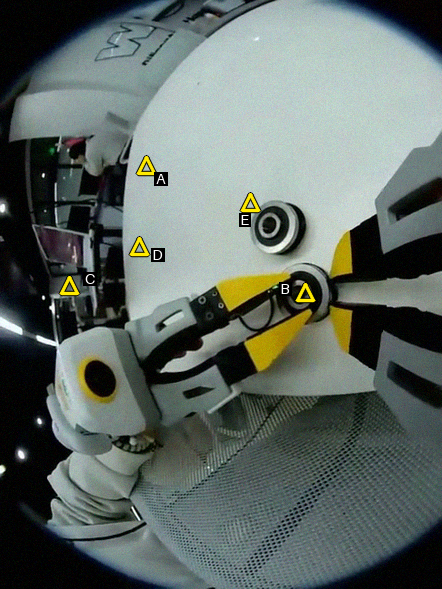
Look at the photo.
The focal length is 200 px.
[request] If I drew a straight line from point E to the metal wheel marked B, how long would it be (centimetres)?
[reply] around 10.5 cm
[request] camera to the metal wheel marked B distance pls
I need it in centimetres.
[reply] around 12.7 cm
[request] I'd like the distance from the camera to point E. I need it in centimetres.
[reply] around 17.6 cm
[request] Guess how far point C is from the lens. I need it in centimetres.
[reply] around 364.6 cm
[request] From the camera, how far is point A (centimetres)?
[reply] around 41.1 cm
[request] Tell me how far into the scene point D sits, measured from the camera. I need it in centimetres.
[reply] around 41.4 cm
